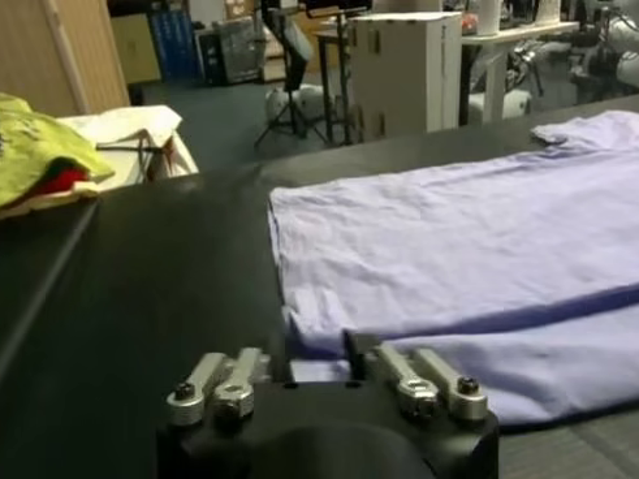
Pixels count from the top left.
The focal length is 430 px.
**From the camera's point of view, how much farther is point (x=215, y=56) than point (x=8, y=107)?
(A) 1555.4 centimetres (B) 2617.4 centimetres (C) 924.3 centimetres (D) 549.3 centimetres**
D

**What is the depth value of point (x=316, y=287)?
(A) 68.1 centimetres (B) 6.4 centimetres (C) 14.1 centimetres (D) 31.0 centimetres**
D

**How far is point (x=523, y=437) from where the picture was taken?
(A) 12.1 centimetres (B) 20.4 centimetres**
B

